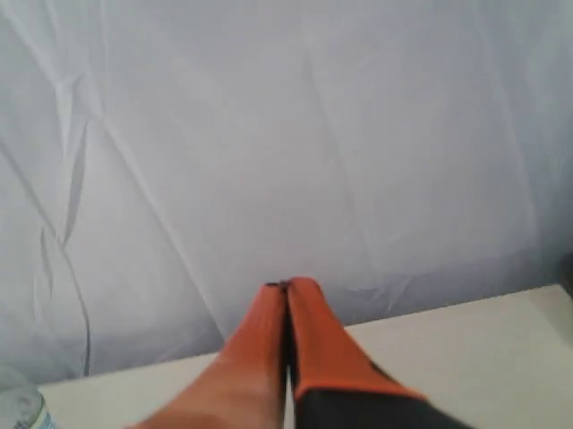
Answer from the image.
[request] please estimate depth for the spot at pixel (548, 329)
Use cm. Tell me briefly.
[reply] The spot at pixel (548, 329) appears at a camera distance of 51.0 cm.
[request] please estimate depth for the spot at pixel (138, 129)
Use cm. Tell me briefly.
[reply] The spot at pixel (138, 129) appears at a camera distance of 50.3 cm.
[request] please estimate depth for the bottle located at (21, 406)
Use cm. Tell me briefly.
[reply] The bottle located at (21, 406) appears at a camera distance of 41.9 cm.
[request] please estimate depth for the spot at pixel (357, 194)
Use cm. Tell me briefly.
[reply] The spot at pixel (357, 194) appears at a camera distance of 55.0 cm.
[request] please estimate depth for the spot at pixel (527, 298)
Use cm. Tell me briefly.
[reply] The spot at pixel (527, 298) appears at a camera distance of 55.5 cm.
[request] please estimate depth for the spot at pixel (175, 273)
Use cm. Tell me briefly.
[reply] The spot at pixel (175, 273) appears at a camera distance of 60.6 cm.
